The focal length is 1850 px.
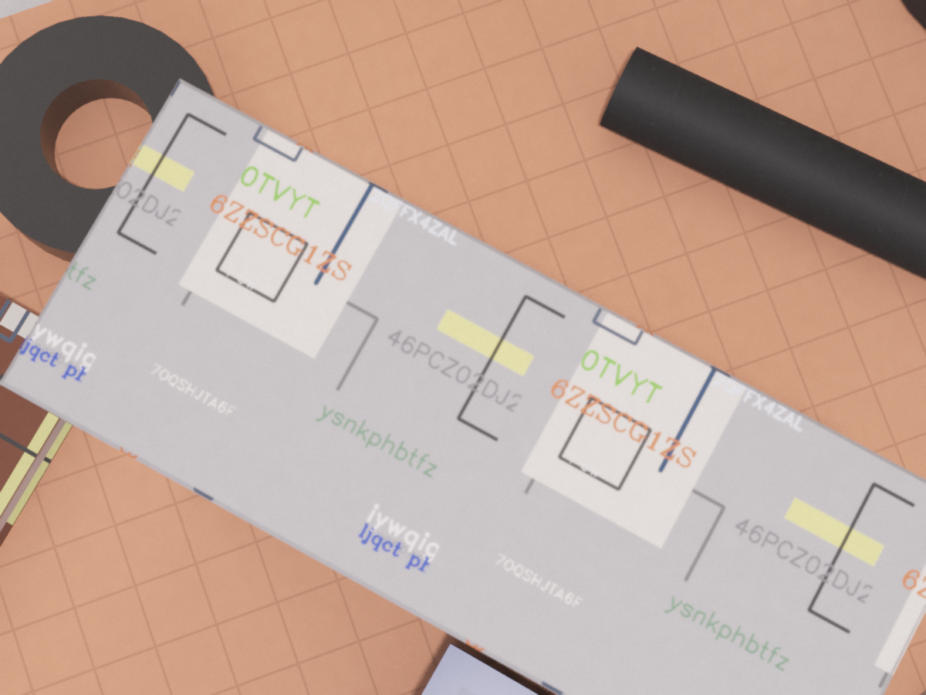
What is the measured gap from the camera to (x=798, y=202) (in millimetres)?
520

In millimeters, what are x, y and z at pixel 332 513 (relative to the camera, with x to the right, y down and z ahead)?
(-22, 28, 316)

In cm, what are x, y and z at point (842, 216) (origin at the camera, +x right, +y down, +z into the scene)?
(10.6, -3.7, 51.7)

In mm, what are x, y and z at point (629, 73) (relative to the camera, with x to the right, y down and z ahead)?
(47, -77, 519)

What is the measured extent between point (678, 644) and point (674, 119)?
236 millimetres

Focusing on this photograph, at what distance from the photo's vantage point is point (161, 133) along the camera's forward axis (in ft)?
1.07

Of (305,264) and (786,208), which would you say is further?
(786,208)

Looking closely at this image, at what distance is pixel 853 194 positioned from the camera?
1.687ft

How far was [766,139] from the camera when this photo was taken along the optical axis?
516 mm

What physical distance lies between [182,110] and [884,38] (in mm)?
285

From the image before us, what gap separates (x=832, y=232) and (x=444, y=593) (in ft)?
0.81

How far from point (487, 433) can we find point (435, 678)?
17.9 centimetres

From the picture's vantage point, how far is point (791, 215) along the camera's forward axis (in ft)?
1.73

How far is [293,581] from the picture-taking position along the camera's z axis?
52.3cm

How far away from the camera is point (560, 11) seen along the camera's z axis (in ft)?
1.80

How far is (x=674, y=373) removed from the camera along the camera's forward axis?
12.60 inches

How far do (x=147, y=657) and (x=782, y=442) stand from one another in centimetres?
25.7

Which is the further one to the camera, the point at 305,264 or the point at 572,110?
the point at 572,110

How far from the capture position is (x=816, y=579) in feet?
1.03

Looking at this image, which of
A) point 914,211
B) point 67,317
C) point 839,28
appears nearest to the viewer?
point 67,317

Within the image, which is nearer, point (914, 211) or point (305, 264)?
point (305, 264)

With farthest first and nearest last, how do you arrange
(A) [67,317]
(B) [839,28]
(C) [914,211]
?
(B) [839,28], (C) [914,211], (A) [67,317]

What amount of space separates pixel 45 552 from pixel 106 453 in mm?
33
